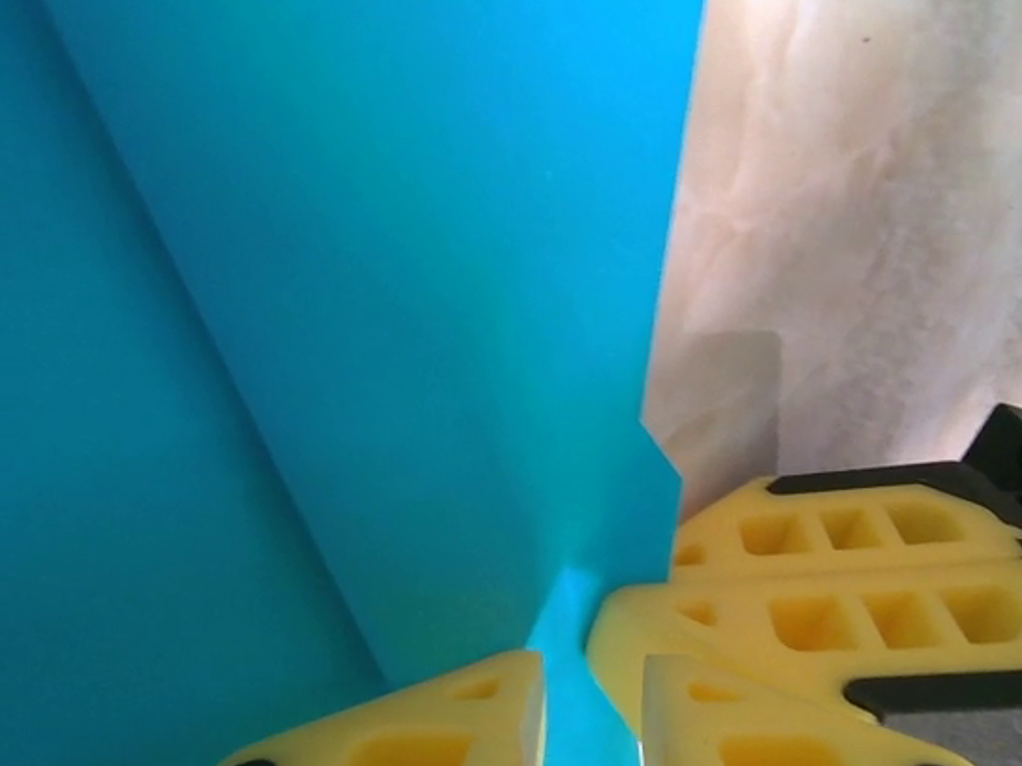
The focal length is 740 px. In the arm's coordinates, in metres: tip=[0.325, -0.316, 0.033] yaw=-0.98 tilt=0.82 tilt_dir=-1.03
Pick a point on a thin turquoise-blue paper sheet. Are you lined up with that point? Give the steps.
Thin turquoise-blue paper sheet: pixel (402, 168)
Going straight down, the gripper lands at: (548, 652)
Offset right in the image ≈ -0.011 m
Offset up in the image ≈ 0.063 m
Image right, in the arm's axes = (cos(yaw), sin(yaw)) = (cos(-0.98), sin(-0.98)) = (0.557, -0.830)
Image up, in the arm's axes = (-sin(yaw), cos(yaw)) = (0.830, 0.557)
Move = offset right × image right + offset up × image up = -0.011 × (0.557, -0.830) + 0.063 × (0.830, 0.557) = (0.046, 0.044) m
New position = tip + move = (0.325, -0.316) + (0.046, 0.044) = (0.371, -0.272) m
Distance to move = √(0.046² + 0.044²) = 0.064 m
Lined up (within 0.02 m)? 0.064 ≥ 0.02, so no
